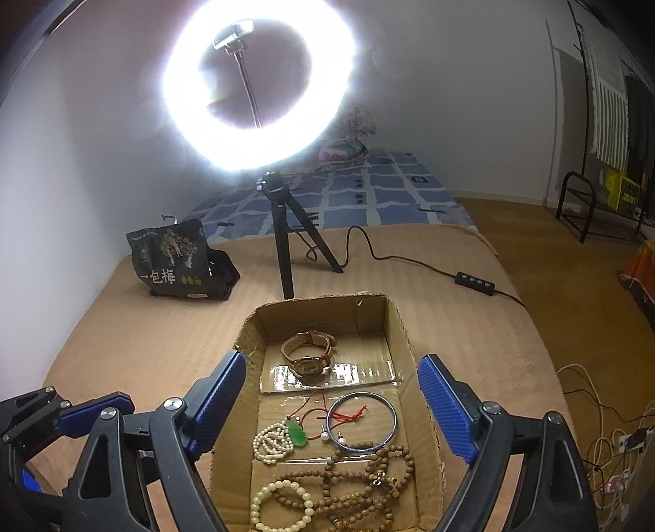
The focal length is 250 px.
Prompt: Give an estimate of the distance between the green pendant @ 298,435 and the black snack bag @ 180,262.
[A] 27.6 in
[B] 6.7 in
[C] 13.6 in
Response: [C]

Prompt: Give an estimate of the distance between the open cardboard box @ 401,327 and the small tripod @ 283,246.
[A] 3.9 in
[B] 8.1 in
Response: [B]

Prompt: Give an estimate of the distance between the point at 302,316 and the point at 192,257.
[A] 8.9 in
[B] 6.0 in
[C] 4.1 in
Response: [A]

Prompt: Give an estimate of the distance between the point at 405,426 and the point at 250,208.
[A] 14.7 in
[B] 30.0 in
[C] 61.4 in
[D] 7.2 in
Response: [B]

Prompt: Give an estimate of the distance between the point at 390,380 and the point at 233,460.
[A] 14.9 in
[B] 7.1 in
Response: [B]

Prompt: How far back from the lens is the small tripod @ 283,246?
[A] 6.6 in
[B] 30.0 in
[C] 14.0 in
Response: [C]

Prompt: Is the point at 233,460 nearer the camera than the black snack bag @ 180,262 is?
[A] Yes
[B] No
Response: [A]

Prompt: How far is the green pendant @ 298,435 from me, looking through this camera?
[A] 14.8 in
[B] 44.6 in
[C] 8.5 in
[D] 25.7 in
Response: [C]

